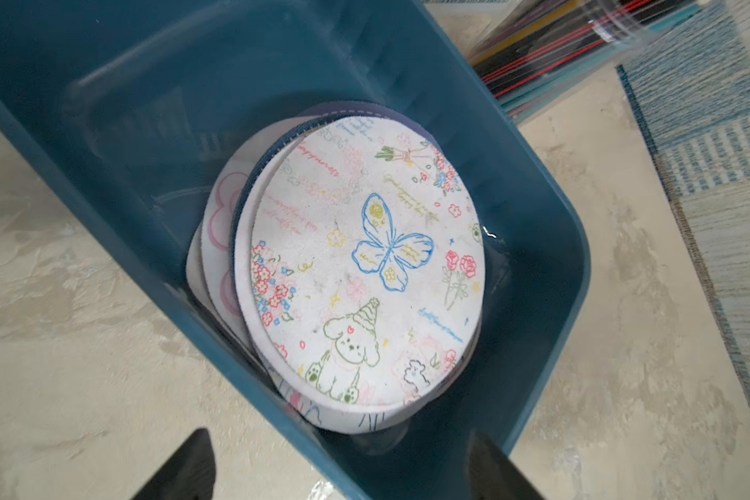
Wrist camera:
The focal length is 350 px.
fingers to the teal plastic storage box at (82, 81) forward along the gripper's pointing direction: 6.9 in
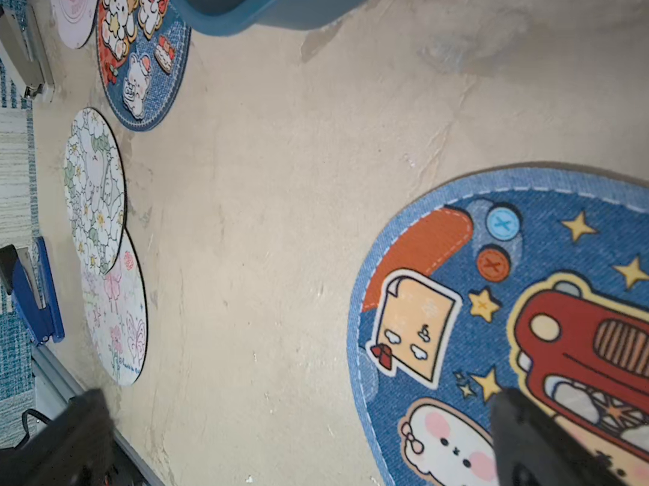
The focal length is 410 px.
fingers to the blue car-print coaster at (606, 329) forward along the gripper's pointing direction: 1.9 in
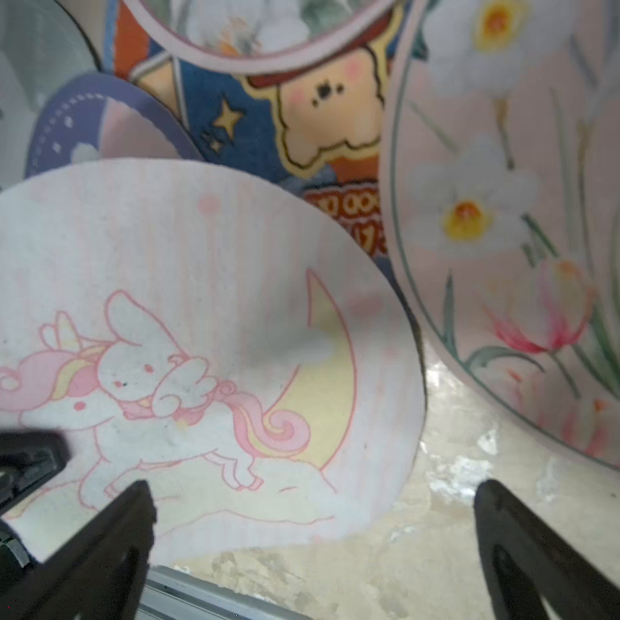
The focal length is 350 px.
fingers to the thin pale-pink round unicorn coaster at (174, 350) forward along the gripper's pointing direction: 1.8 in
